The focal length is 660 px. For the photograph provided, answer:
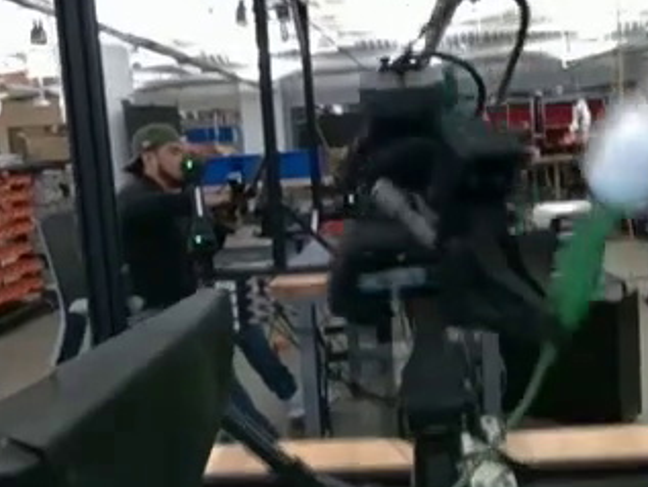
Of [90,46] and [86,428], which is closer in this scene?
[86,428]

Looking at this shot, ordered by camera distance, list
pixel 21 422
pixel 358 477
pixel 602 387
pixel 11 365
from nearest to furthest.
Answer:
1. pixel 21 422
2. pixel 358 477
3. pixel 602 387
4. pixel 11 365

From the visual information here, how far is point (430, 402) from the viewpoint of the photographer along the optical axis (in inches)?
28.34

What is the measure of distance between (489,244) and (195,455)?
31.7cm

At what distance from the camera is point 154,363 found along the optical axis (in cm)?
8.1

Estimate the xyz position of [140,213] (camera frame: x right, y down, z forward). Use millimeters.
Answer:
(-655, -110, 2443)

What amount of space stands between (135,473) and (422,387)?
0.674 meters

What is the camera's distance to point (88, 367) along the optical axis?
3.11 inches

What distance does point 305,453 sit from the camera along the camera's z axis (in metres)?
0.926

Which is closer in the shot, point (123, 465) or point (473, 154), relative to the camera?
point (123, 465)

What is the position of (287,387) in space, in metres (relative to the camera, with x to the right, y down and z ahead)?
(-0.128, 0.526, 2.493)

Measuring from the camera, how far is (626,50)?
4793 mm

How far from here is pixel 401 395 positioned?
73.4 centimetres

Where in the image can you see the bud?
(628, 150)

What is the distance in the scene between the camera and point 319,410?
2.140 metres

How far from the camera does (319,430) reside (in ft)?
7.018

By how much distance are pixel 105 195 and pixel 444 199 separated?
1.559 ft

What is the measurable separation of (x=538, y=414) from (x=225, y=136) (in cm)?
320.9
